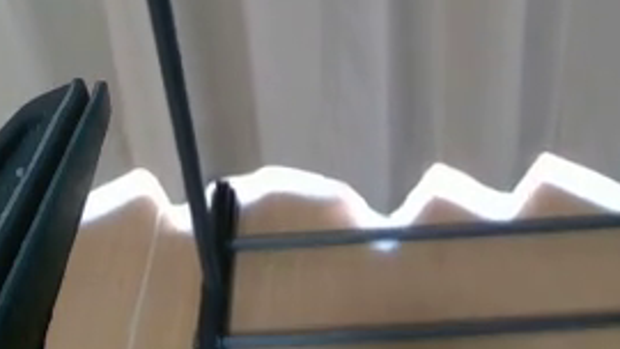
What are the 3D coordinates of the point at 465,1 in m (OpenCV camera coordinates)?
(0.195, -0.218, 0.918)

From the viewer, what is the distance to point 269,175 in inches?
45.66

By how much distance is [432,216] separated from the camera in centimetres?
109.3

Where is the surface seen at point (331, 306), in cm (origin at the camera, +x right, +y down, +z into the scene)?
(3.0, 17.3, 99.4)

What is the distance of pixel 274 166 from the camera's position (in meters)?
1.155

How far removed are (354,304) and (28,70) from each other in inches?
21.01

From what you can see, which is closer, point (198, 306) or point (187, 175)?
point (187, 175)

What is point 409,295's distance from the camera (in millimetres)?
998

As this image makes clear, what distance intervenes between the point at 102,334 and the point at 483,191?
56.9 cm

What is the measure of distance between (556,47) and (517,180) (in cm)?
21.2

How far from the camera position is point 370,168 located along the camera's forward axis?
40.67 inches

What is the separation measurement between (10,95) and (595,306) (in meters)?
0.837

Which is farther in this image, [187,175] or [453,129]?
[453,129]

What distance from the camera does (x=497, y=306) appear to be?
97.5 centimetres

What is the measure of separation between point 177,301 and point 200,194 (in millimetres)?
201

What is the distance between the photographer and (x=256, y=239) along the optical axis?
107.9 centimetres

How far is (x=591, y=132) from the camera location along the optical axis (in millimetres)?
1046

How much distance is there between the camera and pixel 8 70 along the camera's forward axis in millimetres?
1003

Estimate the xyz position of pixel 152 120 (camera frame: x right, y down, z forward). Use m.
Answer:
(-0.221, -0.078, 1.058)

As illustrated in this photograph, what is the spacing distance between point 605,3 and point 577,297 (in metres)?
0.380
